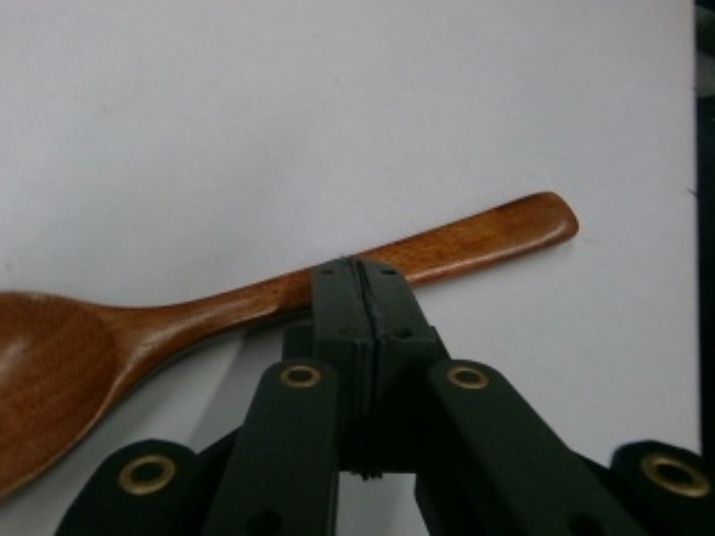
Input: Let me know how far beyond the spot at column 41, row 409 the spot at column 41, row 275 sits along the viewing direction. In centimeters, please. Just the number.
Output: 3.1
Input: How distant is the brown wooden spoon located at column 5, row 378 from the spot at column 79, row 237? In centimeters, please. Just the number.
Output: 4.6
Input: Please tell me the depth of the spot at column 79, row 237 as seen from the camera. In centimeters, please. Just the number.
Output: 11.1
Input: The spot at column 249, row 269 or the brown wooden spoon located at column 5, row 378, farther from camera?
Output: spot at column 249, row 269
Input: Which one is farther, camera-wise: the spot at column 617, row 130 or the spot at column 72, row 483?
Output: spot at column 617, row 130
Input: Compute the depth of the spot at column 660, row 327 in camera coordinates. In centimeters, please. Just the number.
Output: 13.4
